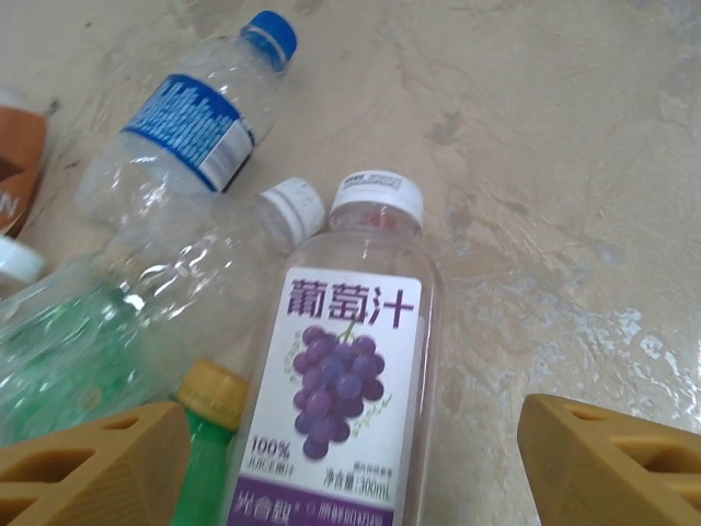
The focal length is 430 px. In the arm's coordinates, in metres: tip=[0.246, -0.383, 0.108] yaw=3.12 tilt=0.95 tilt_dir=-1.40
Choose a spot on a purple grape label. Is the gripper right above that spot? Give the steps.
Purple grape label: at (351, 329)
Where the gripper would land: (388, 435)
Gap right in the picture ≈ -0.012 m
Gap up in the picture ≈ 0.036 m
Picture right, in the arm's axes = (cos(yaw), sin(yaw)) = (cos(3.12), sin(3.12)) = (-1.000, 0.022)
Picture up, in the arm's axes = (-sin(yaw), cos(yaw)) = (-0.022, -1.000)
Move = gap right × picture right + gap up × picture up = -0.012 × (-1.000, 0.022) + 0.036 × (-0.022, -1.000) = (0.011, -0.036) m
Goal = tip + move = (0.246, -0.383) + (0.011, -0.036) = (0.257, -0.419) m
Length of the move = √(0.011² + (-0.036)²) = 0.038 m
Lined up (within 0.02 m)? 0.038 ≥ 0.02, so no
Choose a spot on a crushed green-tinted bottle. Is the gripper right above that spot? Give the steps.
Crushed green-tinted bottle: at (66, 362)
Where the gripper would land: (388, 435)
Gap right in the picture ≈ -0.095 m
Gap up in the picture ≈ 0.019 m
Picture right, in the arm's axes = (cos(yaw), sin(yaw)) = (cos(3.12), sin(3.12)) = (-1.000, 0.022)
Picture up, in the arm's axes = (-sin(yaw), cos(yaw)) = (-0.022, -1.000)
Move = gap right × picture right + gap up × picture up = -0.095 × (-1.000, 0.022) + 0.019 × (-0.022, -1.000) = (0.095, -0.021) m
Goal = tip + move = (0.246, -0.383) + (0.095, -0.021) = (0.341, -0.404) m
Length of the move = √(0.095² + (-0.021)²) = 0.097 m
Lined up (within 0.02 m)? 0.097 ≥ 0.02, so no
